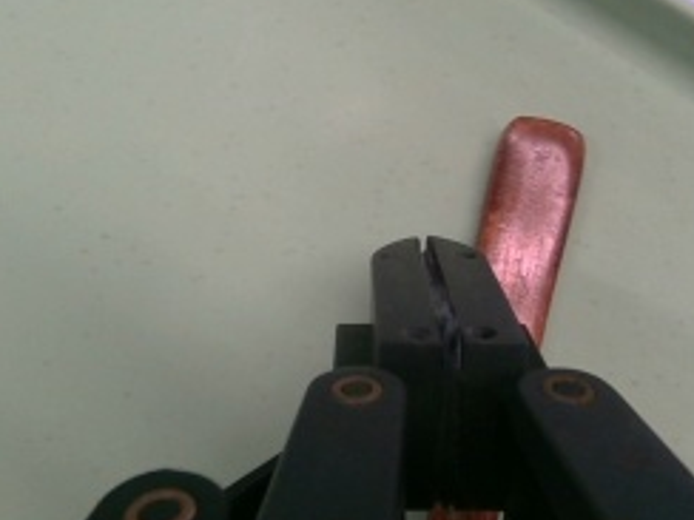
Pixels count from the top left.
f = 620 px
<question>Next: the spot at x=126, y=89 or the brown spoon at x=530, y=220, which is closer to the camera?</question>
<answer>brown spoon at x=530, y=220</answer>
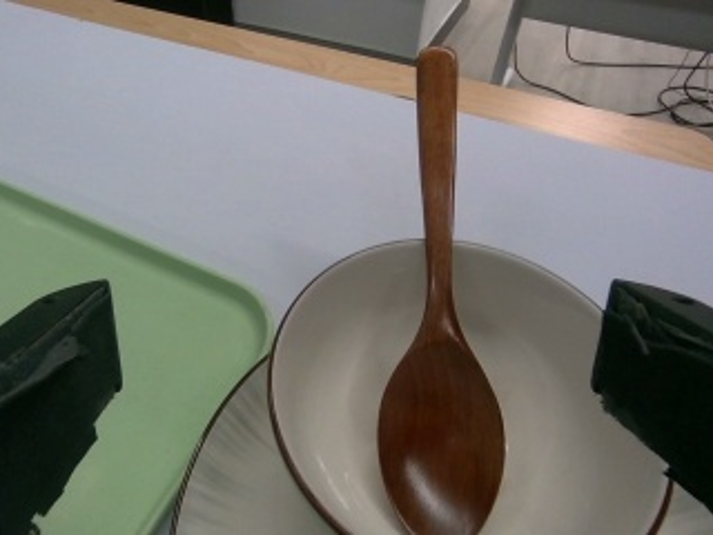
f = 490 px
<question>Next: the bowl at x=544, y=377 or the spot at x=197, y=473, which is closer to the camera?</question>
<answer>spot at x=197, y=473</answer>
